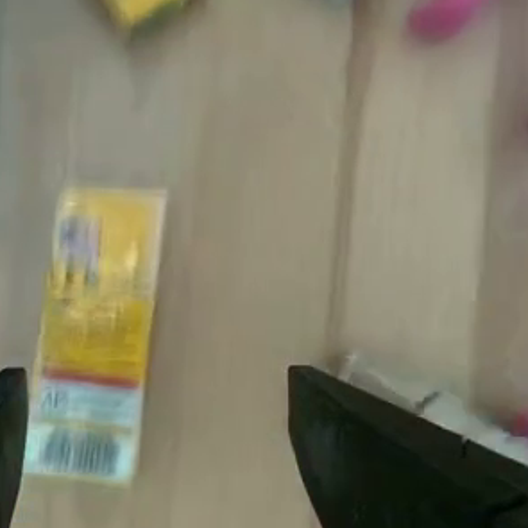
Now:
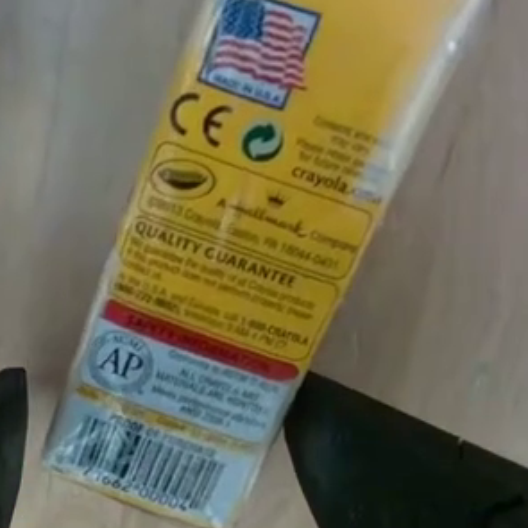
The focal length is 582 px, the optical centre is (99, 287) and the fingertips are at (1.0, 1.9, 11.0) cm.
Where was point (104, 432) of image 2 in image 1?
[52, 439]
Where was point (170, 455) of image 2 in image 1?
[89, 445]
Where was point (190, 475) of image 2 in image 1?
[102, 454]
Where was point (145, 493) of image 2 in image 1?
[81, 471]
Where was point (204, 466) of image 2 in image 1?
[107, 447]
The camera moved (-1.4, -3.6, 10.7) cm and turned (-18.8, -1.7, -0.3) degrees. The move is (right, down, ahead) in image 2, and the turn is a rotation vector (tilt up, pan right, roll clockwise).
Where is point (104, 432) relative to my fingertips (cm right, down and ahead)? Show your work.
In image 1: (52, 439)
Lens distortion: small
With the camera's turn undone = (52, 439) rotated by (18.8, 1.7, 0.3) degrees = (70, 244)
Shift in y = 244 − 432 = -188 px
Pixels from centre = 244 − 287 = -43 px
Depth = (focal length × move down − pixels from centre × move ahead) ÷ shift = (582 × (-3.6) − (-43) × 10.7) ÷ (-188) = (-2095.2 − (-460.1)) ÷ (-188) = -1635.1 ÷ (-188) = 8.7 cm
Right of the camera = (x − centre x) × depth ÷ focal length = (104 − 99) × 8.7 ÷ 582 = 0.1 cm
Down from the camera = (y − centre y) × depth ÷ focal length = (432 − 287) × 8.7 ÷ 582 = 2.2 cm
Offset = (right, down, depth) − fingertips = (0.1, 2.2, 8.7) − (1.0, 1.9, 11.0) = (-0.9, 0.3, -2.3) cm
Would the fingertips close on that exact spot? yes
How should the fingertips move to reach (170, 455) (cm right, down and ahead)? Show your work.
In image 1: (89, 445)
Lens distortion: small
With the camera's turn undone = (89, 445) rotated by (18.8, 1.7, 0.3) degrees = (106, 250)
Shift in y = 250 − 455 = -205 px
Pixels from centre = 250 − 287 = -37 px
Depth = (focal length × move down − pixels from centre × move ahead) ÷ shift = (582 × (-3.6) − (-37) × 10.7) ÷ (-205) = (-2095.2 − (-395.9)) ÷ (-205) = -1699.3 ÷ (-205) = 8.3 cm
Right of the camera = (x − centre x) × depth ÷ focal length = (170 − 99) × 8.3 ÷ 582 = 1.0 cm
Down from the camera = (y − centre y) × depth ÷ focal length = (455 − 287) × 8.3 ÷ 582 = 2.4 cm
Offset = (right, down, depth) − fingertips = (1.0, 2.4, 8.3) − (1.0, 1.9, 11.0) = (0.0, 0.5, -2.7) cm
Would the fingertips close on that exact spot? maybe
